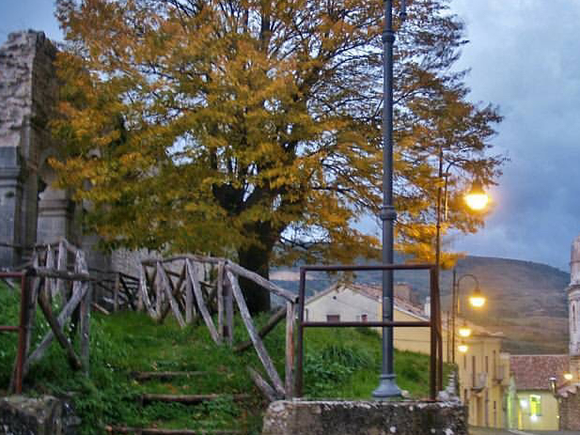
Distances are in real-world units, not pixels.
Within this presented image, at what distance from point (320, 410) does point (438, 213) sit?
8.67m

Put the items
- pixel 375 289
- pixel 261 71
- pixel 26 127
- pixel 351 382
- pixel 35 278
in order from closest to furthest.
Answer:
pixel 35 278
pixel 351 382
pixel 261 71
pixel 26 127
pixel 375 289

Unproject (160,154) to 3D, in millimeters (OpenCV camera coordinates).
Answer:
(-2242, -1088, 13255)

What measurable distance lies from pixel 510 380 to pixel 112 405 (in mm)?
60756

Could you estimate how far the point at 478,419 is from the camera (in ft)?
140

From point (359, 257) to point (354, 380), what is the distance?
5.02 m

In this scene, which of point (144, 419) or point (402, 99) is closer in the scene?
point (144, 419)

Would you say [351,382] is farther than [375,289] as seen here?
No

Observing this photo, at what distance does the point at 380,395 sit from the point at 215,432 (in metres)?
1.71

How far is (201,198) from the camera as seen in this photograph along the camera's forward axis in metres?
12.9

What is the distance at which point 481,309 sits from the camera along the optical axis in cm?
2013

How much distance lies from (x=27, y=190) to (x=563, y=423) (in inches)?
1092

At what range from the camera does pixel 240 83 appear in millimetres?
12762

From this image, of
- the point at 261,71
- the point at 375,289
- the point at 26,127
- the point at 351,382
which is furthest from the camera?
the point at 375,289

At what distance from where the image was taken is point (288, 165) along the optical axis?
13.0 m

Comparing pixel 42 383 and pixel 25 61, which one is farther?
pixel 25 61

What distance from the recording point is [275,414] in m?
5.20

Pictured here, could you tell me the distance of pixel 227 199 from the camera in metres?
14.4

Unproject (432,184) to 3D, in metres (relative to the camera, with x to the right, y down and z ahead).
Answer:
(2.58, -0.59, 13.31)

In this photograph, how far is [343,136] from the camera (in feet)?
42.2

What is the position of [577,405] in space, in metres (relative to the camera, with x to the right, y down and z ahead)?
(12.54, 8.19, 31.19)

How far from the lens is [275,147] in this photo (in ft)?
41.5

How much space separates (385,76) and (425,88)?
7.81 m
